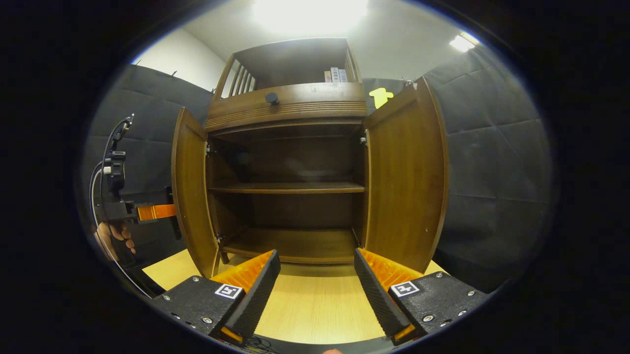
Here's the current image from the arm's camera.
Determine whether the shelf at x=288, y=188 is positioned at a distance of less than 1000 millimeters from the camera. Return a boolean.
=> true
In terms of depth, which comes first from the camera: pixel x=330, y=66 or the brown wooden shoe cabinet at x=288, y=105? Reply in plain English.
=> Weighing pixel x=330, y=66 against the brown wooden shoe cabinet at x=288, y=105 for camera distance, the nearer is the brown wooden shoe cabinet at x=288, y=105.
How far is pixel x=318, y=261 from where the picture was taken? Reply in plain English.
=> Pixel x=318, y=261 appears at a camera distance of 483 millimeters.
Can you tell how far pixel x=286, y=193 is from the camera? Reply in plain English.
=> The distance from the camera to pixel x=286, y=193 is 441 millimeters.
what is distance of pixel x=438, y=244 to the camera
Reply in plain English.
=> The distance from the camera to pixel x=438, y=244 is 606 millimeters.
